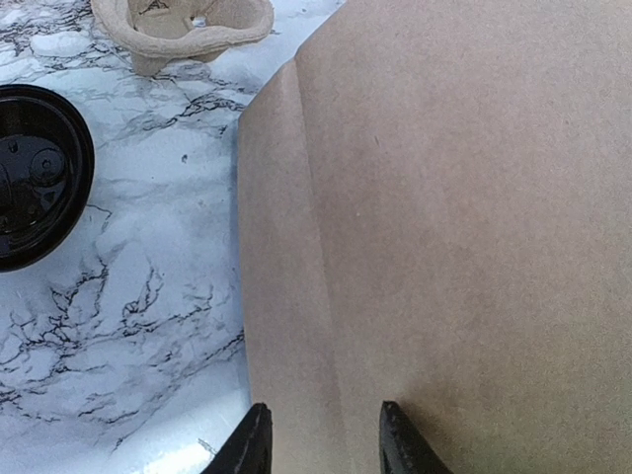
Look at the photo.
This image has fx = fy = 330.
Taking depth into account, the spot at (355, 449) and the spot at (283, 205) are 10 cm apart.
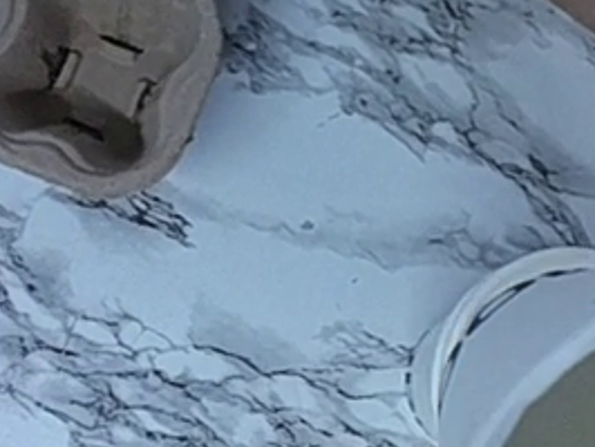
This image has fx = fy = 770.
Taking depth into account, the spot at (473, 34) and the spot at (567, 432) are 26 cm apart.
